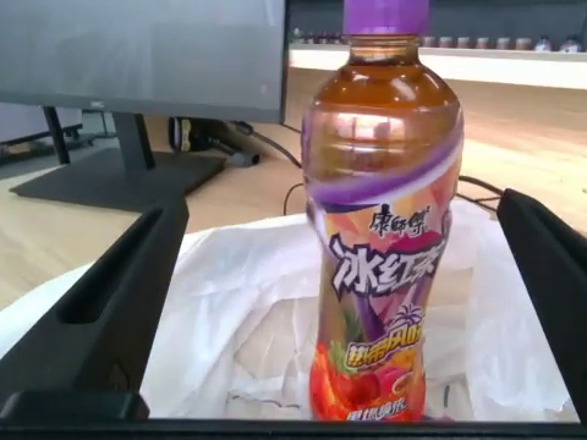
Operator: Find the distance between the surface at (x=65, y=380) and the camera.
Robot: Roughly 6.5 centimetres
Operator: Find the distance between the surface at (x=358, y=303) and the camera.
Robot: Roughly 16.1 centimetres
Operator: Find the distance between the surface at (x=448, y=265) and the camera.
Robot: Roughly 23.9 centimetres
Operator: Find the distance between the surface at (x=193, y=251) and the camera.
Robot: Roughly 24.2 centimetres
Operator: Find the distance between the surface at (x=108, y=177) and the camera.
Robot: Roughly 58.1 centimetres
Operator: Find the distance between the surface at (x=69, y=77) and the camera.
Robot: Roughly 52.3 centimetres
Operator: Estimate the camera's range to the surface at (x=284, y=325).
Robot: Roughly 28.1 centimetres
